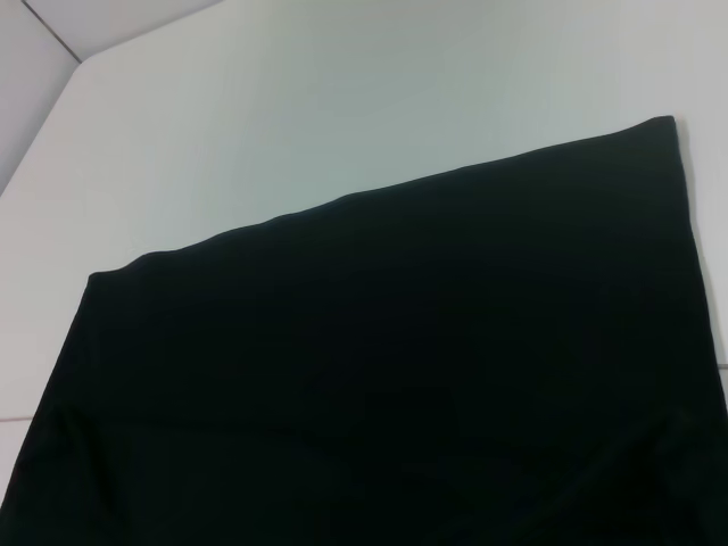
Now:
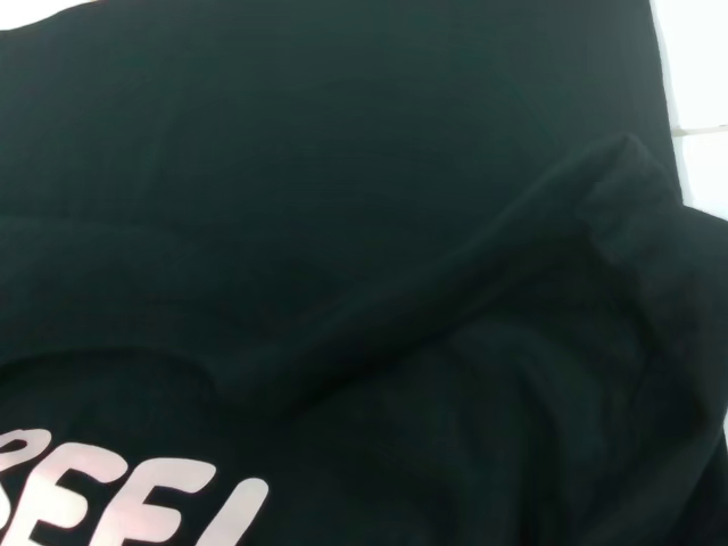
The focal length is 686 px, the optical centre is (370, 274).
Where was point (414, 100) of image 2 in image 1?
[508, 328]
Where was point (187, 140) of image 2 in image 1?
[327, 359]
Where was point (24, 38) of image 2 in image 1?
[187, 258]
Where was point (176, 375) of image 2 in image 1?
out of view
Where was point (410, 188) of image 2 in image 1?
[512, 411]
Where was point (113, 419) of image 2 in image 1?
out of view
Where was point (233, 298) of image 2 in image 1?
[378, 507]
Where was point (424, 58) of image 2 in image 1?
[513, 289]
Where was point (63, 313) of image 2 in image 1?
[245, 515]
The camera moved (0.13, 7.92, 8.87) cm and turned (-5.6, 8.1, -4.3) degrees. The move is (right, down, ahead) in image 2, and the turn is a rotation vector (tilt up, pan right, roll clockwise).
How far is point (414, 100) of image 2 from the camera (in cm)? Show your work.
In image 1: (508, 328)
Lens distortion: small
With the camera's turn undone = (508, 328) rotated by (5.6, -8.1, 4.3) degrees = (407, 267)
Parallax in y = 267 - 100 = 167 px
Pixels from centre = 267 - 274 = -7 px
Depth = (focal length × move down - pixels from centre × move ahead) / parallax = (686 × 7.92 - (-7) × 8.87) / 167 = (5433.12 - (-62.09)) / 167 = 5495.21 / 167 = 32.9 cm
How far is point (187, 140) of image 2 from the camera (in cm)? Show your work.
In image 1: (327, 359)
Lens distortion: small
With the camera's turn undone = (327, 359) rotated by (5.6, -8.1, 4.3) degrees = (225, 285)
Parallax in y = 285 - 140 = 145 px
Pixels from centre = 285 - 274 = 11 px
Depth = (focal length × move down - pixels from centre × move ahead) / parallax = (686 × 7.92 - 11 × 8.87) / 145 = (5433.12 - 97.57) / 145 = 5335.55 / 145 = 36.8 cm
